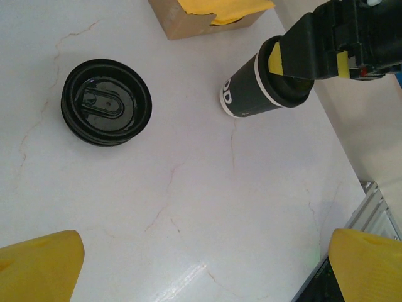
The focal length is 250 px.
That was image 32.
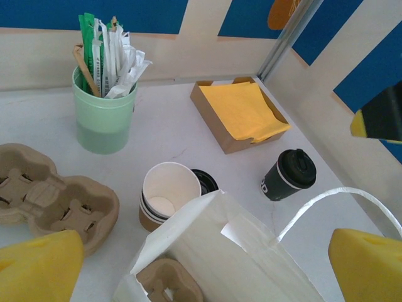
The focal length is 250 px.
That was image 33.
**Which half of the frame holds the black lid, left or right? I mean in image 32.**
Left.

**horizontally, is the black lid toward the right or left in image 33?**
Right.

